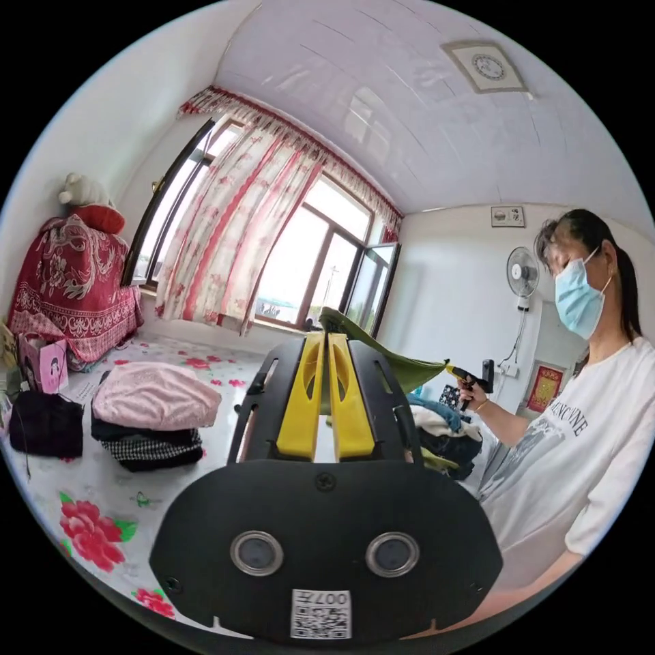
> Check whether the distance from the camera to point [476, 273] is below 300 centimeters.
yes
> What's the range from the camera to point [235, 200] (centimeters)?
It's roughly 157.0 centimeters from the lens.
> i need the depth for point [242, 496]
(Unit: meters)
0.039 meters or so.
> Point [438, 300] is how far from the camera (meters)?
Around 2.321 meters.
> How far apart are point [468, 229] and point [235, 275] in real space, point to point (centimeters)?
roughly 309.5 centimeters
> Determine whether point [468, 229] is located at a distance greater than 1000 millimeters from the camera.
yes
